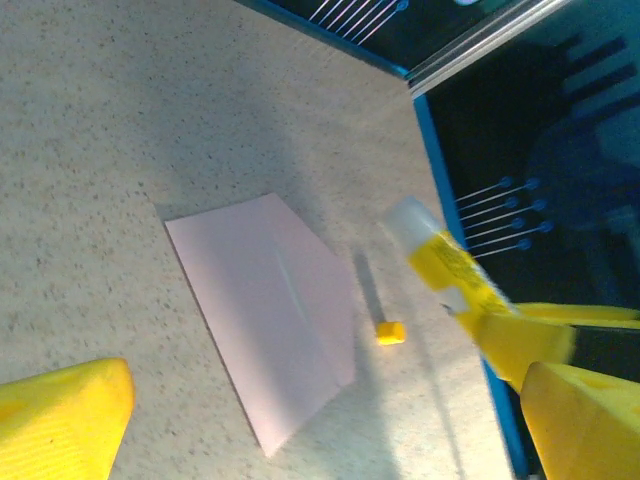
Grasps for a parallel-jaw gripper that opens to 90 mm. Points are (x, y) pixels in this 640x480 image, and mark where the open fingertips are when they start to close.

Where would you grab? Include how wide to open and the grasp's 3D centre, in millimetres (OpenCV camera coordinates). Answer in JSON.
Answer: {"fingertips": [[383, 315], [390, 352]], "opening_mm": 45, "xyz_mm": [82, 115, 477]}

